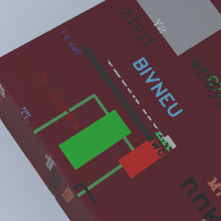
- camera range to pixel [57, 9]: 23cm
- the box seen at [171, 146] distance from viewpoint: 17cm
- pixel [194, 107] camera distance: 17cm
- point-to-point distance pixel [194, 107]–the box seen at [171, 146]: 2cm
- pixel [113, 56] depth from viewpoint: 17cm
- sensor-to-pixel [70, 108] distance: 16cm
